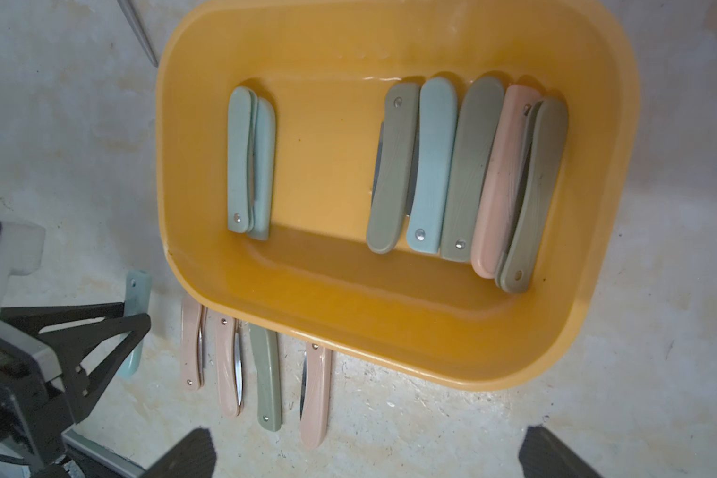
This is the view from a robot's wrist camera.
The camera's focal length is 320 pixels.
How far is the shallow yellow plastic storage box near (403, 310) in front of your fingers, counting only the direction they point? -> Something like 11 centimeters.
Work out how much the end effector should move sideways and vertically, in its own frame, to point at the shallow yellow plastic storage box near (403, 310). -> The gripper should go 2 centimeters to the right and 4 centimeters down.
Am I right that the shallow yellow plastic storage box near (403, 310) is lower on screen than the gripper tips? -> No.
